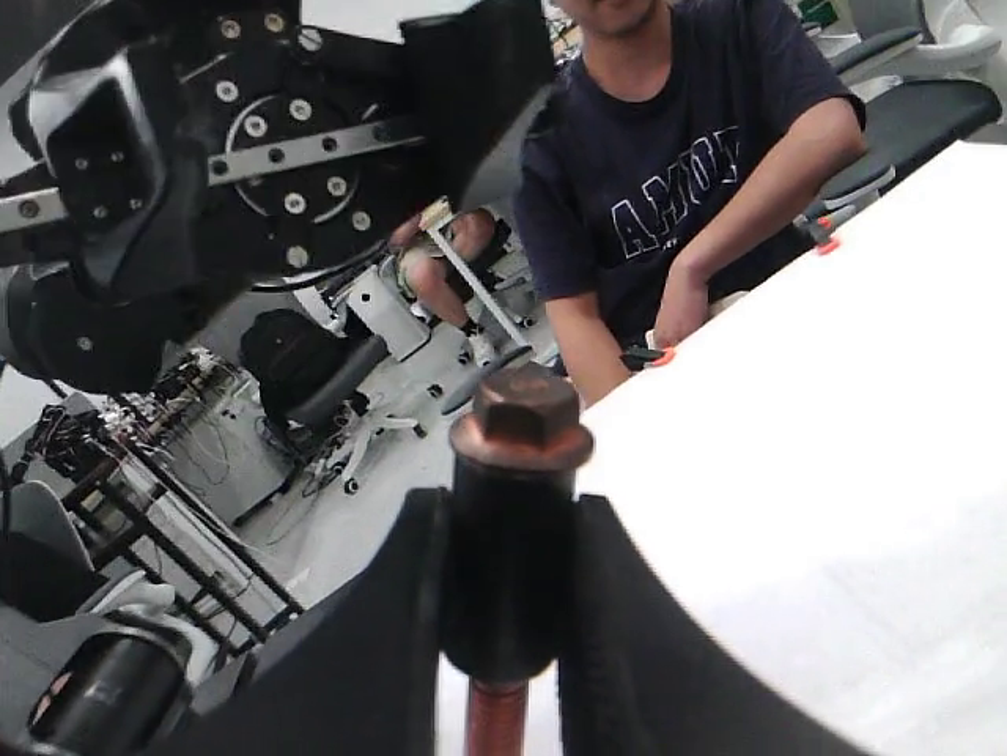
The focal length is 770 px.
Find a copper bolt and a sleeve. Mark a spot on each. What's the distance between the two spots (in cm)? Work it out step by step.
Copper bolt: at (497, 707), depth ≈ 11.8 cm
Sleeve: at (554, 235), depth ≈ 94.7 cm
Offset across the image ≈ 19.7 cm
Depth offset = 94.7 - 11.8 = 82.9 cm
Straight-line distance = sqrt(offset across the image^2 + depth offset^2) = sqrt(19.7^2 + 82.9^2) = 85.2 cm
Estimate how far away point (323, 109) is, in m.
0.216
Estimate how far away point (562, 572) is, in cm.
10.8
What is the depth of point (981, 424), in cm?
38.9
